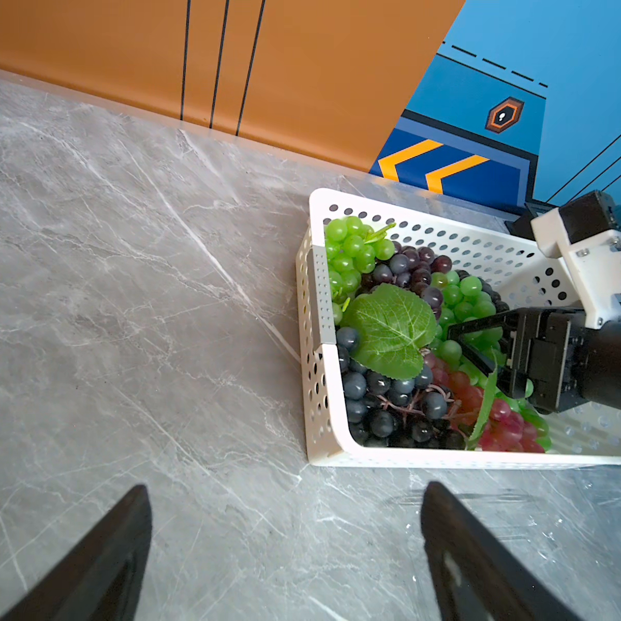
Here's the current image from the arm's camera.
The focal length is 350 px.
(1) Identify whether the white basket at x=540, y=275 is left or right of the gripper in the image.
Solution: Hmm, right.
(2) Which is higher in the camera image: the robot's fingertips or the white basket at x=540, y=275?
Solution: The white basket at x=540, y=275 is higher in the camera image.
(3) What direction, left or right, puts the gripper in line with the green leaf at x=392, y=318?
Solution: Pretty sure it's right.
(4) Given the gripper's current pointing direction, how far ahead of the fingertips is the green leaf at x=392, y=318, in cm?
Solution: About 18.0 cm.
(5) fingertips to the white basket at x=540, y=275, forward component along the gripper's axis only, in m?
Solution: It's 0.301 m.
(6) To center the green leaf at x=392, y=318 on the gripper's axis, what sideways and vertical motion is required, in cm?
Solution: Aligning the claw with the green leaf at x=392, y=318 in gripper coordinates takes 8.1 cm right and 4.5 cm down.
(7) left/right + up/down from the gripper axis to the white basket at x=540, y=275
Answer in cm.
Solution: The gripper should go 28.3 cm right and 6.0 cm down.
